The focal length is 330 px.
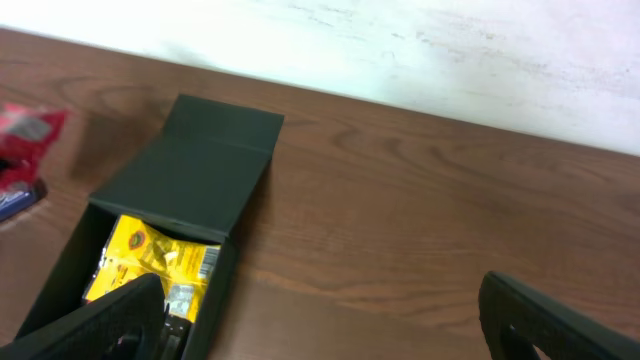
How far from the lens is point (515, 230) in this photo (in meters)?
0.506

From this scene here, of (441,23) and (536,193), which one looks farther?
(536,193)

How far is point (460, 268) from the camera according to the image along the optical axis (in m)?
0.481

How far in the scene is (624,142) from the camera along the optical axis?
21.67 inches

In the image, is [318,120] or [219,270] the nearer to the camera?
[219,270]

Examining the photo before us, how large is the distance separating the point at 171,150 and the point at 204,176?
0.086 metres

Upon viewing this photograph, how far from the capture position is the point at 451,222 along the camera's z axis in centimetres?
50.9

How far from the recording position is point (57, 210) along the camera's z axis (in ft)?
1.654

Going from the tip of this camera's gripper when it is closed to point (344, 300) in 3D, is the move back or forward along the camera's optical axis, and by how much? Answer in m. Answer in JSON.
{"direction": "forward", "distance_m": 0.366}

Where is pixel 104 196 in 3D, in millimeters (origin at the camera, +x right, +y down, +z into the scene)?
(-286, 25, 434)

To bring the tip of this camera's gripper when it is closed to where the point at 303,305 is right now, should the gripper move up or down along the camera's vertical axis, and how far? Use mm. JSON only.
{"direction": "down", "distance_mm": 145}

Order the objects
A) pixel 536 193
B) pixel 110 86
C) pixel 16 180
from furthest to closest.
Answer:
pixel 110 86
pixel 536 193
pixel 16 180

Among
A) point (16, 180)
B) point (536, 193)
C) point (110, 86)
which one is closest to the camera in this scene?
point (16, 180)

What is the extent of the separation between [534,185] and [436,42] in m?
0.290

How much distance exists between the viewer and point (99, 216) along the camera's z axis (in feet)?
1.455

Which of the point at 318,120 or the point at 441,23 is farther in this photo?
the point at 318,120

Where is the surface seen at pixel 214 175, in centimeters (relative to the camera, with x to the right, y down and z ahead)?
(-15.6, -0.4, 49.3)

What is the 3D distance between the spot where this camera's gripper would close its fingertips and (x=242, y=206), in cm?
37.1

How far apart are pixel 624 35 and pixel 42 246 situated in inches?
33.37

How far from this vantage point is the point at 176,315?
0.437m

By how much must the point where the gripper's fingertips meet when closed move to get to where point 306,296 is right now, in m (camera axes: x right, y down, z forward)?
(-0.015, 0.134, 0.367)

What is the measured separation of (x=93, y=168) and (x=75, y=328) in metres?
0.574

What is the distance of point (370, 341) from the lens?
0.441m

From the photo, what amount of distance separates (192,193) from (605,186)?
66.6 cm

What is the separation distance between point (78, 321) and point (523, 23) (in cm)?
53.0

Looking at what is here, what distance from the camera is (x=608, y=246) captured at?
0.499 metres

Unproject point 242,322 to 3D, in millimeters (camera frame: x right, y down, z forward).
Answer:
(-103, 200, 447)
